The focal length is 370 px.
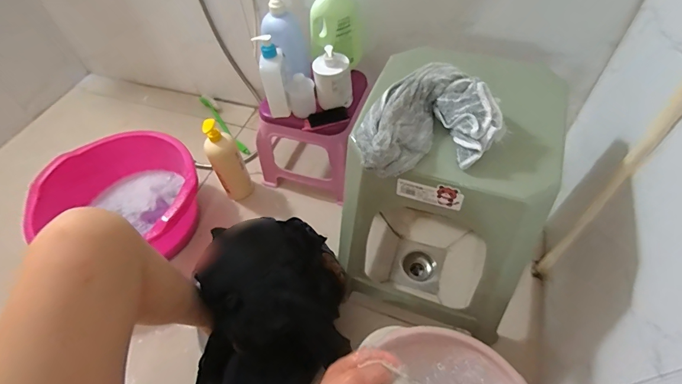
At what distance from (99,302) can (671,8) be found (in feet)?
3.05

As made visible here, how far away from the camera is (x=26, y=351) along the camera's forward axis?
1.344 feet

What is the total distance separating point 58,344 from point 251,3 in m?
0.89

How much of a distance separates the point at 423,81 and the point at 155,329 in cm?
84.1

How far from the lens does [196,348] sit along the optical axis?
87.2 cm

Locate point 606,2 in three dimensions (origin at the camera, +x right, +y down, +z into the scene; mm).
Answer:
(528, -378, 733)

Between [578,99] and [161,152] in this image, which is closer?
[578,99]

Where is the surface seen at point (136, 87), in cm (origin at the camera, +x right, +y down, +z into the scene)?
(-79.0, -40.6, 142.6)

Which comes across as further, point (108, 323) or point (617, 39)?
point (617, 39)

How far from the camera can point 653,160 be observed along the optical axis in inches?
20.89

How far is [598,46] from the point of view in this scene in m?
0.79

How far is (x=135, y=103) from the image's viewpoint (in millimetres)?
1378

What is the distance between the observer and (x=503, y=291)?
0.66 meters

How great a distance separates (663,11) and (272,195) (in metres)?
0.95

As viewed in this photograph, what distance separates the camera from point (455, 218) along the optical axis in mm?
1014

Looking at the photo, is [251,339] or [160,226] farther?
[160,226]

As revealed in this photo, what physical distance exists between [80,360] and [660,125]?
2.619ft

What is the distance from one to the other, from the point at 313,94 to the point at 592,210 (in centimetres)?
62.1

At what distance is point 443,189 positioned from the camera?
503 mm

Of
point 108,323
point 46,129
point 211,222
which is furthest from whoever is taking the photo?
point 46,129

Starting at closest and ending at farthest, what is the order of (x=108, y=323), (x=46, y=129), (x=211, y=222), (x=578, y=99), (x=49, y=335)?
(x=49, y=335) → (x=108, y=323) → (x=578, y=99) → (x=211, y=222) → (x=46, y=129)

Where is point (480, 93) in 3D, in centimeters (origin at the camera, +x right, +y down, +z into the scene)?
(18.2, -12.9, 48.2)

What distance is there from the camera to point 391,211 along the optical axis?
3.471ft
